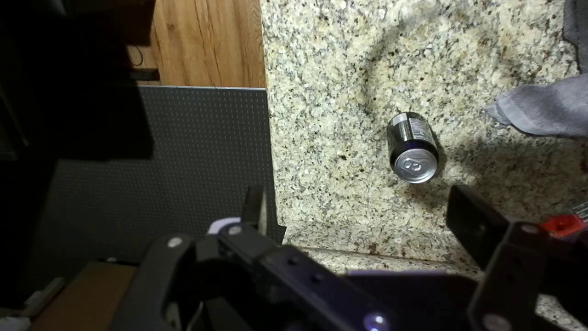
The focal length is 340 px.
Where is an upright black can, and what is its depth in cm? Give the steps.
Pixel: (413, 148)
Edges: (388, 151), (438, 144)
Size in the image = √((438 - 388)² + (151 - 144)²) = 50 px
True size ≈ 6.7 cm
Distance = focal length × true size / size in the image = 340 × 6.7 / 50 = 45.6 cm
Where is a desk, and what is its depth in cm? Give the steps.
Pixel: (330, 115)
Edges: (270, 139), (566, 139)
Size in the image = 566 - 270 = 296 px
True size ≈ 46.9 cm
Distance = focal length × true size / size in the image = 340 × 46.9 / 296 = 53.9 cm
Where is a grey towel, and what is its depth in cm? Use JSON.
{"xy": [551, 109], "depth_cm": 44.3}
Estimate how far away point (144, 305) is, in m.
0.081
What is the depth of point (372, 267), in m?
0.576
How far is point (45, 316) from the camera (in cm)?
182.6
